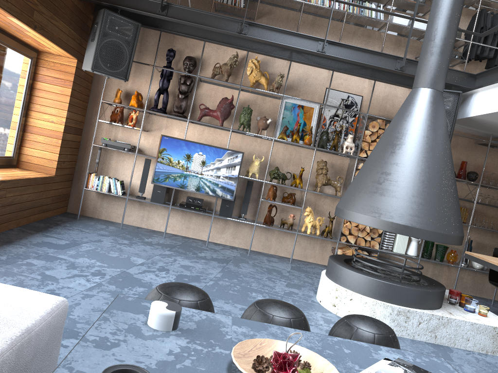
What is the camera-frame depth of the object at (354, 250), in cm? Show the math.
Opposite edges: (347, 250), (362, 253)
Actual span parallel to the image plane: about 21.6 cm
Span in pixels = sqrt((362 - 347)^2 + (253 - 250)^2) = 15 px
Focal length: about 430 px
Distance from the camera = focal length * actual span / span in pixels = 430 * 21.6 / 15 = 619.2 cm
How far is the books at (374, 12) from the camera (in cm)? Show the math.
Opposite edges: (374, 4), (373, 18)
Actual span parallel to the image plane: about 18.3 cm
Span in pixels = sqrt((374 - 373)^2 + (18 - 4)^2) = 14 px
Distance from the camera = focal length * actual span / span in pixels = 430 * 18.3 / 14 = 562.1 cm
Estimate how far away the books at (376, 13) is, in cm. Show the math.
Opposite edges: (376, 7), (377, 19)
Actual span parallel to the image plane: about 16.1 cm
Span in pixels = sqrt((377 - 376)^2 + (19 - 7)^2) = 12 px
Distance from the camera = focal length * actual span / span in pixels = 430 * 16.1 / 12 = 576.9 cm
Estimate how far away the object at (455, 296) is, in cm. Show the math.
Opposite edges: (455, 289), (452, 304)
Actual span parallel to the image plane: about 14.9 cm
Span in pixels = sqrt((455 - 452)^2 + (304 - 289)^2) = 15 px
Distance from the camera = focal length * actual span / span in pixels = 430 * 14.9 / 15 = 427.1 cm
